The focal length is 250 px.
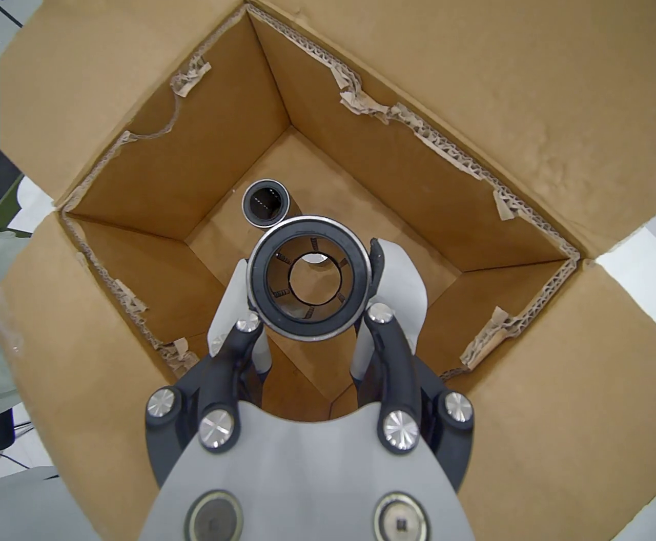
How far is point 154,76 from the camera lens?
17.7 cm

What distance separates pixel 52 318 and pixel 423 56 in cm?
30.6

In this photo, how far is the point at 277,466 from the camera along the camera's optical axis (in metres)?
0.052

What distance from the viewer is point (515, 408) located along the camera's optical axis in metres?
0.122

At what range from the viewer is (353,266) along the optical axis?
3.73 inches

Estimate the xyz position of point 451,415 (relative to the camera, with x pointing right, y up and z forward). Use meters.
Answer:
(0.039, -0.045, 0.066)

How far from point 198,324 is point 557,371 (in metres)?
0.257

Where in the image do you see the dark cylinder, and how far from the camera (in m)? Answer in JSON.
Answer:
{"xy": [266, 202], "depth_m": 0.264}

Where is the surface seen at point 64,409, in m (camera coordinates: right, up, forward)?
(-0.178, -0.107, 0.157)

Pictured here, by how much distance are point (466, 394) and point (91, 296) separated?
0.820ft

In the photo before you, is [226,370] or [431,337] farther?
[431,337]

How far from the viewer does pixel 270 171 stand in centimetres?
32.3

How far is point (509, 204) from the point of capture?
0.451 ft

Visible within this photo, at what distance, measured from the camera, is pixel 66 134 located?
0.580ft

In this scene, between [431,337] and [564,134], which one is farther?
[431,337]

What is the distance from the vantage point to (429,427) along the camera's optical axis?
0.068 metres

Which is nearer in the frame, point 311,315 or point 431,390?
point 431,390

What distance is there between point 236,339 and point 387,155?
187mm
